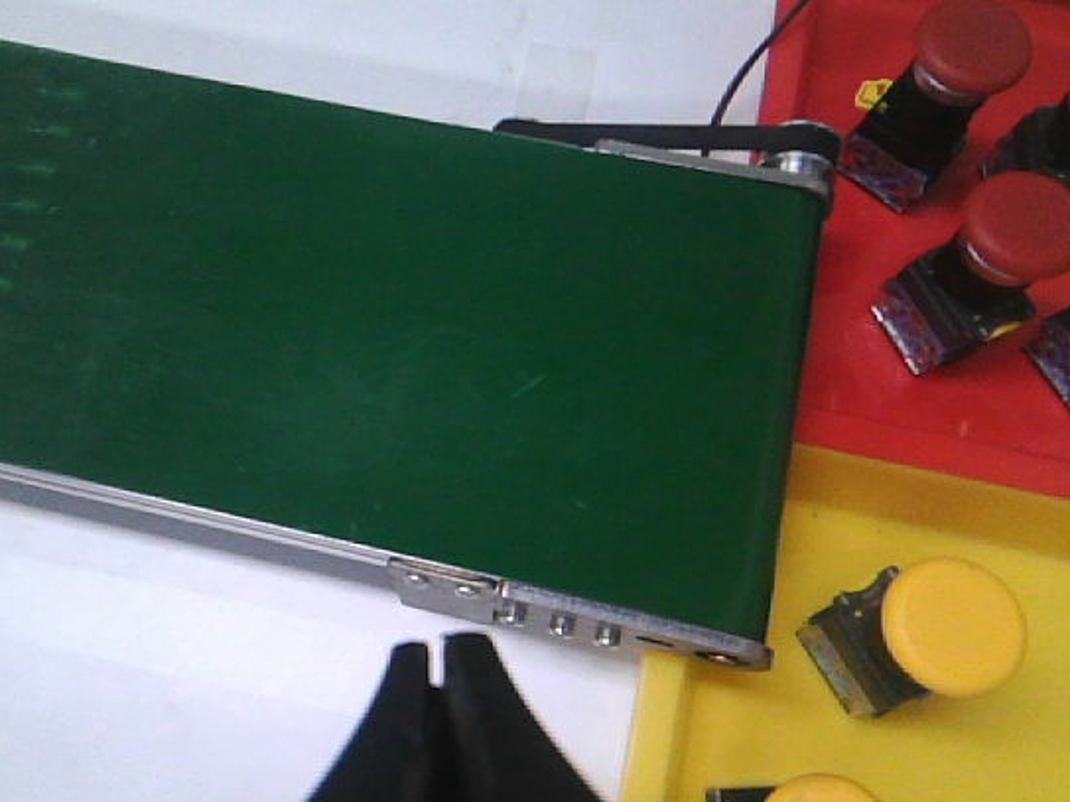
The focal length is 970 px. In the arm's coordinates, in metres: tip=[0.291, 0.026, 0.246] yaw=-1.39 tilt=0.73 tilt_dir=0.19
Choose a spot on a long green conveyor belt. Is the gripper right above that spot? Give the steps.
Long green conveyor belt: pixel (345, 330)
Where the gripper would land: (463, 782)
Gap right in the picture ≈ -0.034 m
Gap up in the picture ≈ 0.137 m
Picture right, in the arm's axes = (cos(yaw), sin(yaw)) = (cos(-1.39), sin(-1.39)) = (0.180, -0.984)
Picture up, in the arm's axes = (-sin(yaw), cos(yaw)) = (0.984, 0.180)
Move = gap right * picture right + gap up * picture up = -0.034 * (0.180, -0.984) + 0.137 * (0.984, 0.180) = (0.129, 0.058) m
Target = tip + move = (0.291, 0.026) + (0.129, 0.058) = (0.420, 0.084) m
Length of the move = sqrt(0.129^2 + 0.058^2) = 0.141 m
Lined up (within 0.02 m)? 0.141 >= 0.02, so no
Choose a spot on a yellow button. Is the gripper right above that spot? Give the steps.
Yellow button: pixel (954, 625)
Where the gripper would land: (463, 782)
Gap right in the picture ≈ 0.136 m
Gap up in the picture ≈ 0.039 m
Picture right, in the arm's axes = (cos(yaw), sin(yaw)) = (cos(-1.39), sin(-1.39)) = (0.180, -0.984)
Picture up, in the arm's axes = (-sin(yaw), cos(yaw)) = (0.984, 0.180)
Move = gap right * picture right + gap up * picture up = 0.136 * (0.180, -0.984) + 0.039 * (0.984, 0.180) = (0.063, -0.127) m
Target = tip + move = (0.291, 0.026) + (0.063, -0.127) = (0.354, -0.101) m
Length of the move = sqrt(0.063^2 + (-0.127)^2) = 0.142 m
Lined up (within 0.02 m)? 0.142 >= 0.02, so no
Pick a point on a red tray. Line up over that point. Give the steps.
Red tray: pixel (984, 418)
Where the gripper would land: (463, 782)
Gap right in the picture ≈ 0.196 m
Gap up in the picture ≈ 0.128 m
Picture right, in the arm's axes = (cos(yaw), sin(yaw)) = (cos(-1.39), sin(-1.39)) = (0.180, -0.984)
Picture up, in the arm's axes = (-sin(yaw), cos(yaw)) = (0.984, 0.180)
Move = gap right * picture right + gap up * picture up = 0.196 * (0.180, -0.984) + 0.128 * (0.984, 0.180) = (0.161, -0.170) m
Target = tip + move = (0.291, 0.026) + (0.161, -0.170) = (0.452, -0.144) m
Length of the move = sqrt(0.161^2 + (-0.170)^2) = 0.234 m
Already lined up (within 0.02 m)? 0.234 >= 0.02, so no
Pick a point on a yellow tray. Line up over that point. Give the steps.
Yellow tray: pixel (972, 773)
Where the gripper would land: (463, 782)
Gap right in the picture ≈ 0.169 m
Gap up in the picture ≈ 0.004 m
Picture right, in the arm's axes = (cos(yaw), sin(yaw)) = (cos(-1.39), sin(-1.39)) = (0.180, -0.984)
Picture up, in the arm's axes = (-sin(yaw), cos(yaw)) = (0.984, 0.180)
Move = gap right * picture right + gap up * picture up = 0.169 * (0.180, -0.984) + 0.004 * (0.984, 0.180) = (0.034, -0.166) m
Target = tip + move = (0.291, 0.026) + (0.034, -0.166) = (0.325, -0.140) m
Length of the move = sqrt(0.034^2 + (-0.166)^2) = 0.169 m
Already lined up (within 0.02 m)? 0.169 >= 0.02, so no
